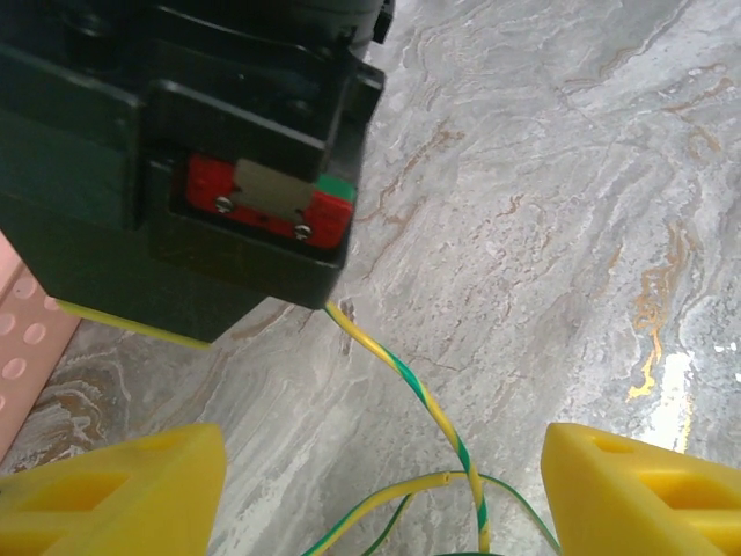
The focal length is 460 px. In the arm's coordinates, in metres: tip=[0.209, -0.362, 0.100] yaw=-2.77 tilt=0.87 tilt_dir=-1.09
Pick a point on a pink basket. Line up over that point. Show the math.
Pink basket: at (37, 330)
Where the gripper would land: (411, 462)
Error right in the picture ≈ -0.146 m
Error up in the picture ≈ 0.048 m
Picture right, in the arm's axes = (cos(yaw), sin(yaw)) = (cos(-2.77), sin(-2.77)) = (-0.932, -0.363)
Picture up, in the arm's axes = (-sin(yaw), cos(yaw)) = (0.363, -0.932)
Move = error right × picture right + error up × picture up = -0.146 × (-0.932, -0.363) + 0.048 × (0.363, -0.932) = (0.153, 0.008) m
New position = tip + move = (0.209, -0.362) + (0.153, 0.008) = (0.362, -0.354) m
Distance to move = √(0.153² + 0.008²) = 0.153 m
Already lined up (within 0.02 m)? 0.153 ≥ 0.02, so no
